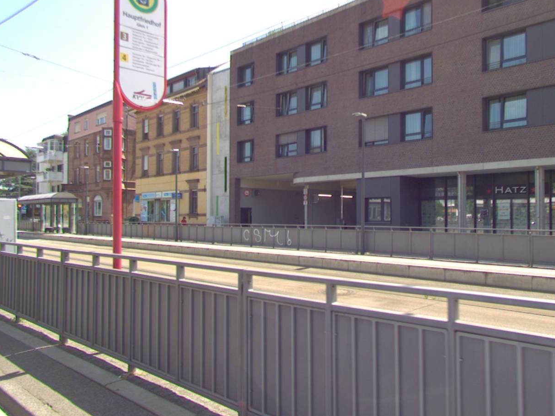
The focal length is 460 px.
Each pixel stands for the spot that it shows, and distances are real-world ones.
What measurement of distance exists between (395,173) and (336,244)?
10743 millimetres

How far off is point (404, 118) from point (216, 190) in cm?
1849

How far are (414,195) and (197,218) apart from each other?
2071cm

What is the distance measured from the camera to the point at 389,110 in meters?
25.7

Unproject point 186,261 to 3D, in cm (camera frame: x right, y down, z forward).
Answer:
(-330, 188, 1698)

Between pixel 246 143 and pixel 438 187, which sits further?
pixel 246 143

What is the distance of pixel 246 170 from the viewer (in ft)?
116

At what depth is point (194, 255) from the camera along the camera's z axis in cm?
1897

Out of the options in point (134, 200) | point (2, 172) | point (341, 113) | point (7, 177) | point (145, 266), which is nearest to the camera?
point (2, 172)

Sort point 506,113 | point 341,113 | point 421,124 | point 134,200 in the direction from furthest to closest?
point 134,200, point 341,113, point 421,124, point 506,113

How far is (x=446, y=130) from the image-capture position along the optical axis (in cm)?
2317

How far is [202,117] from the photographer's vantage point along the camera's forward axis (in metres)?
40.3

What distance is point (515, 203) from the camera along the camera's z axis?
2281 cm

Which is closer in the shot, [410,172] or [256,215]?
[410,172]

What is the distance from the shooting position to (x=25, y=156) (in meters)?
11.1

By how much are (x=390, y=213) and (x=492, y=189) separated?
18.3 feet

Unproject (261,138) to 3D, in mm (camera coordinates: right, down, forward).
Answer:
(-1117, -5063, 34228)

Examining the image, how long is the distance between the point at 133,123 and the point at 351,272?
4838 cm

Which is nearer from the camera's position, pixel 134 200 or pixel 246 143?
pixel 246 143

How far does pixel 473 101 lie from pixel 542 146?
13.4ft

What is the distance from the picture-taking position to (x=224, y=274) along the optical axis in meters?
12.7

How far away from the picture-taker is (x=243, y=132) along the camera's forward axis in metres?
35.8

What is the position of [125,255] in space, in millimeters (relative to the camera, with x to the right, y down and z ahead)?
(-6421, 1961, 20070)
